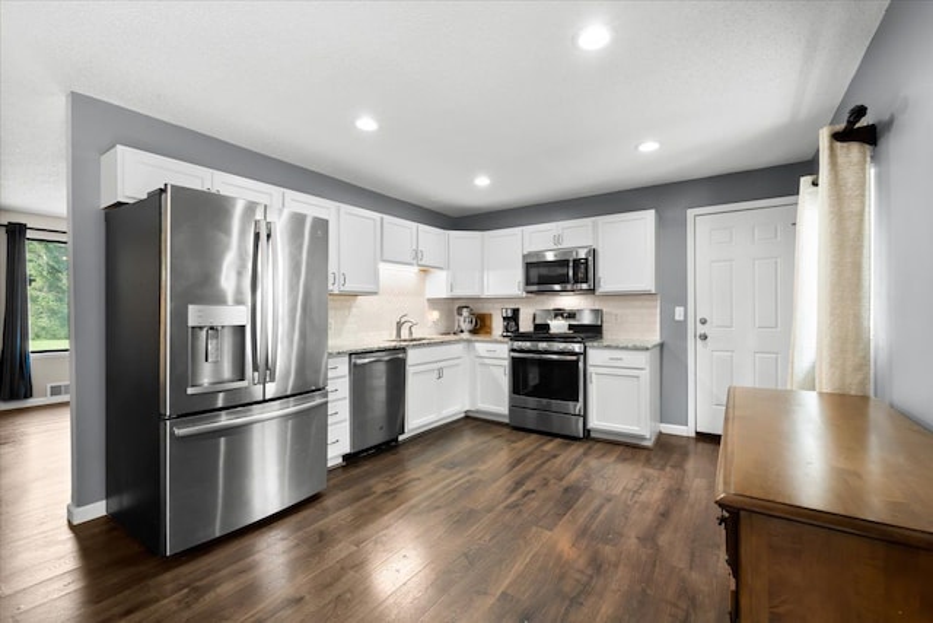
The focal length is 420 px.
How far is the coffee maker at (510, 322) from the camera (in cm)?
506.6
